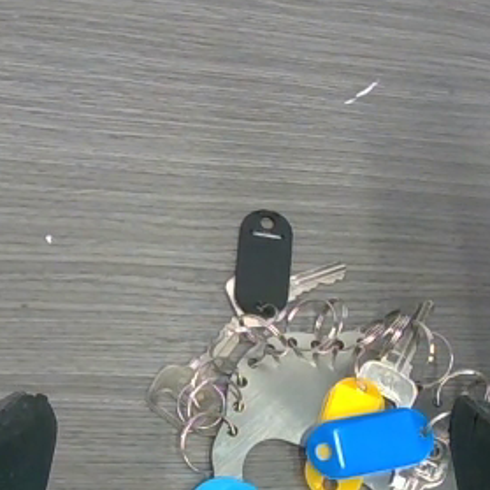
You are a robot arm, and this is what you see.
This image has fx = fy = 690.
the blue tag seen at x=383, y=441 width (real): 2cm
